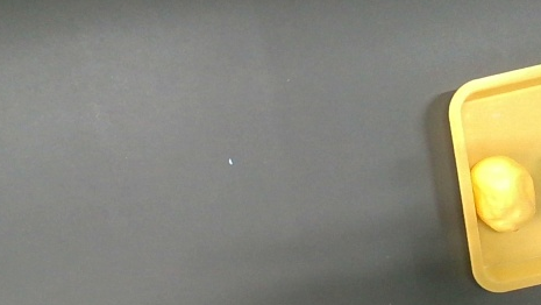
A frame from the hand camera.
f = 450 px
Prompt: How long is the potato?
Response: Roughly 9.0cm at its longest.

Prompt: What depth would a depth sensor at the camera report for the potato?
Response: Maybe 51.4cm.

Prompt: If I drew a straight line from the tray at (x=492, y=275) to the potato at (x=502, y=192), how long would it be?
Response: About 10.8cm, straight-line.

